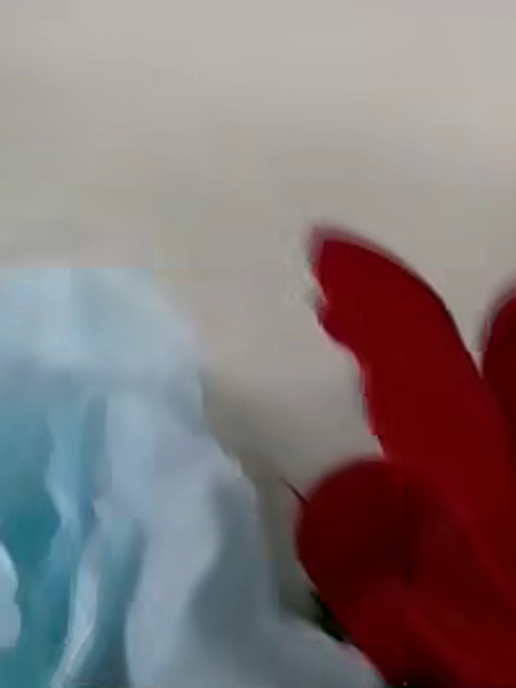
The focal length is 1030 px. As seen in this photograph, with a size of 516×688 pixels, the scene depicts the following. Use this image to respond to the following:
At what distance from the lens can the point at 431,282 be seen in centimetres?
13.8

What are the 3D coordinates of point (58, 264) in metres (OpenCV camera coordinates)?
(-0.027, -0.010, 0.147)

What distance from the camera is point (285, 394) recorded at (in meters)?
0.136

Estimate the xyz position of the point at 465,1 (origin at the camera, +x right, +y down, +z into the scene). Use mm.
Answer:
(30, -48, 152)

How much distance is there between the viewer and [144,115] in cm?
15.3

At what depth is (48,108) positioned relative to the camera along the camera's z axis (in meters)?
0.156

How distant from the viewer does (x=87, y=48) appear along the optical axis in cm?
15.8

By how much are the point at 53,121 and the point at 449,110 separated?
5.6cm

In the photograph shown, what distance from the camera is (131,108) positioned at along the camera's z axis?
154 mm

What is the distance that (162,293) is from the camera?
0.467ft

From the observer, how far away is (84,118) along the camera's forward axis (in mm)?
154

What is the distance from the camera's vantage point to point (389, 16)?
0.153m

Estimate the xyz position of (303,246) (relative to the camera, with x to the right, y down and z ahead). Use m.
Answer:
(0.006, -0.013, 0.143)

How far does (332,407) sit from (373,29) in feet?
0.183
